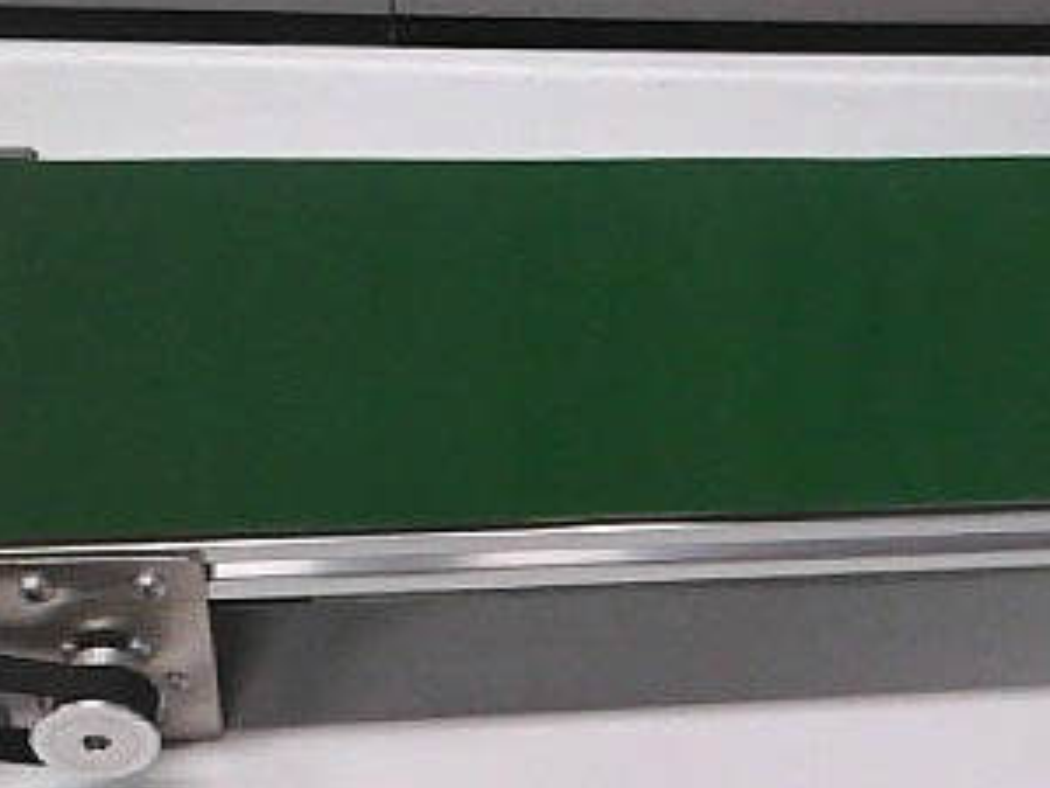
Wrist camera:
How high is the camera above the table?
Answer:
361 mm
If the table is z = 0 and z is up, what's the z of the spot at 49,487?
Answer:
68 mm
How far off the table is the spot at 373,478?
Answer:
69 mm
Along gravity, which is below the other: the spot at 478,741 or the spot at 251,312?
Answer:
The spot at 478,741
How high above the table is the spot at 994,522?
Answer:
64 mm
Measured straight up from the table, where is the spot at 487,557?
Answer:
60 mm
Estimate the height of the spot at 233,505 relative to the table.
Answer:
68 mm
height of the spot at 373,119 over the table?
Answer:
0 mm
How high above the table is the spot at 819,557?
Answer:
56 mm
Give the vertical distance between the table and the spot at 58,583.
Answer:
61 mm
